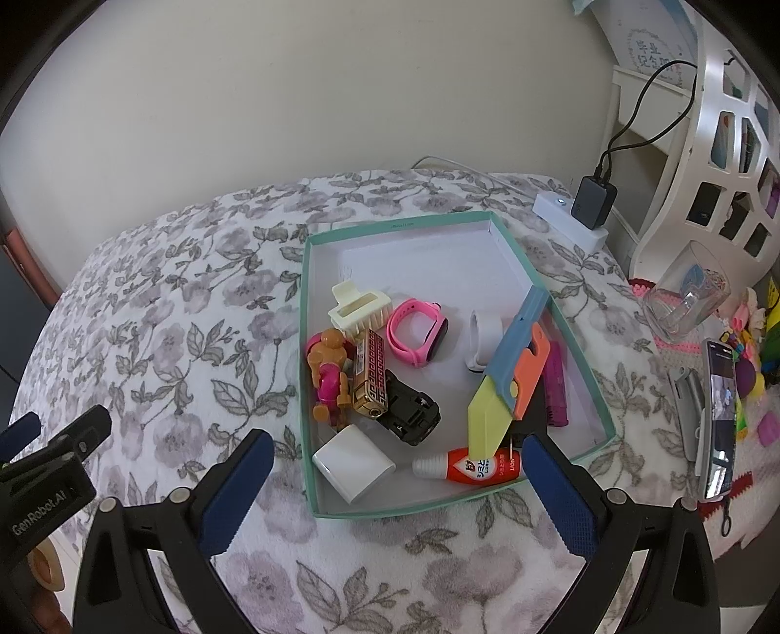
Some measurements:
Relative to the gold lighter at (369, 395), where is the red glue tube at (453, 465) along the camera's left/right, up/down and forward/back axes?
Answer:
Right by 2.2 in, down by 1.9 in and back by 0.3 in.
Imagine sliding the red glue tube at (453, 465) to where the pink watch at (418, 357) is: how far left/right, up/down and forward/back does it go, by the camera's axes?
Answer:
Left by 0.8 in, up by 2.8 in and forward by 2.1 in.
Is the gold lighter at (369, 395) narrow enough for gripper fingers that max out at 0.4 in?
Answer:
No.
